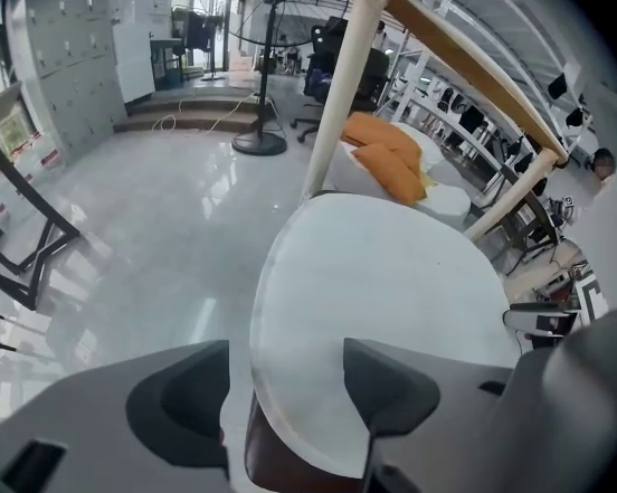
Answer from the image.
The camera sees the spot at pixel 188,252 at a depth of 562 millimeters.
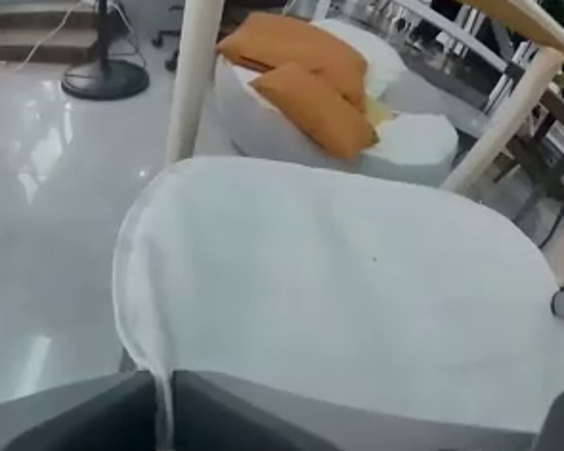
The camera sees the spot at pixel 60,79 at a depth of 992 millimeters.
